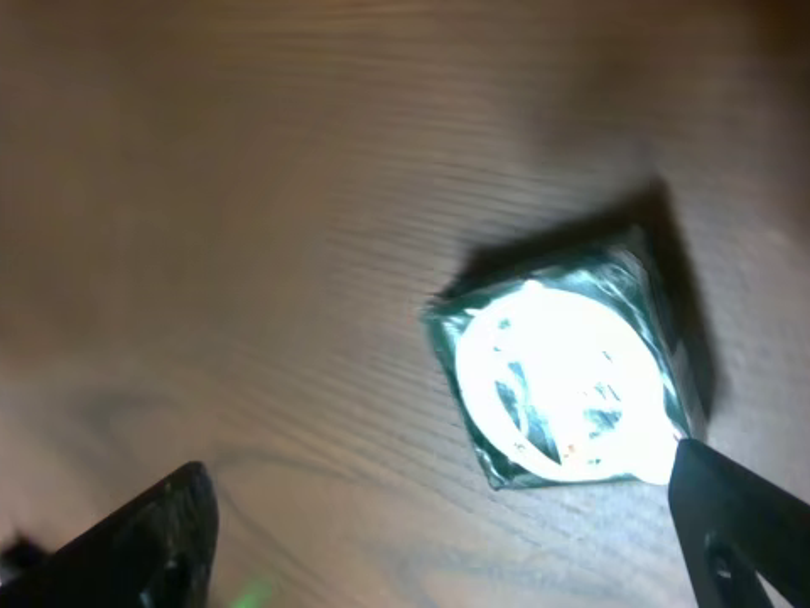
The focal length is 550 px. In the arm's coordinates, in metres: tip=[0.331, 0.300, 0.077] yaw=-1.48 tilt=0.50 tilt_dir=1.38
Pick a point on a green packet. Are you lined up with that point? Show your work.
Green packet: pixel (559, 348)
Spot straight below the gripper: (533, 376)
Offset right in the picture ≈ 0.007 m
Offset up in the picture ≈ 0.008 m
Picture right, in the arm's axes = (cos(yaw), sin(yaw)) = (cos(-1.48), sin(-1.48)) = (0.091, -0.996)
Picture up, in the arm's axes = (-sin(yaw), cos(yaw)) = (0.996, 0.091)
Move = offset right × picture right + offset up × picture up = 0.007 × (0.091, -0.996) + 0.008 × (0.996, 0.091) = (0.009, -0.006) m
Target = tip + move = (0.331, 0.300) + (0.009, -0.006) = (0.340, 0.294) m
Length of the move = √(0.009² + (-0.006)²) = 0.011 m
Lined up (within 0.02 m)? 0.011 < 0.02, so yes
